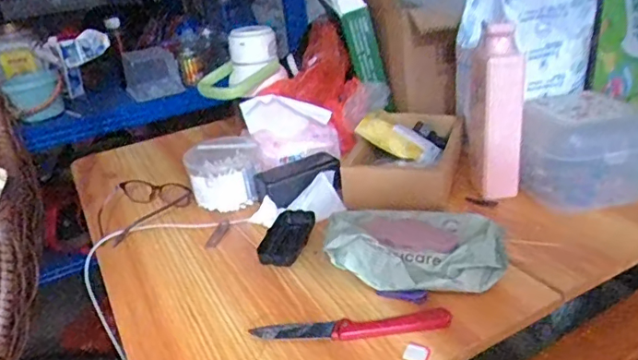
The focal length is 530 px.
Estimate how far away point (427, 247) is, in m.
0.600
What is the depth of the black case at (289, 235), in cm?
70.0
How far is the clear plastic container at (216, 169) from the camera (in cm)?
83.3
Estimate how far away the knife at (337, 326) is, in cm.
55.0
